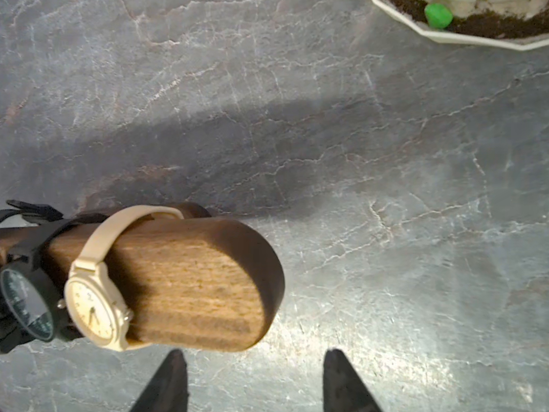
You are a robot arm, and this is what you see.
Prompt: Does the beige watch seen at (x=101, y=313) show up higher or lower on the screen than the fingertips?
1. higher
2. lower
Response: 1

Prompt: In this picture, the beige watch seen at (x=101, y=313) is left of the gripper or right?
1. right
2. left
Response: 2

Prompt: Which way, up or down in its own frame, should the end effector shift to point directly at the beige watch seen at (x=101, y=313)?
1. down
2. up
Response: 1

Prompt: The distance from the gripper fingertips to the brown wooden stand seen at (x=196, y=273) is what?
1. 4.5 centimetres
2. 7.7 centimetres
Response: 1

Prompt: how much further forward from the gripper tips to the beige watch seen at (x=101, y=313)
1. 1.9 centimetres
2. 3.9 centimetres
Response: 2

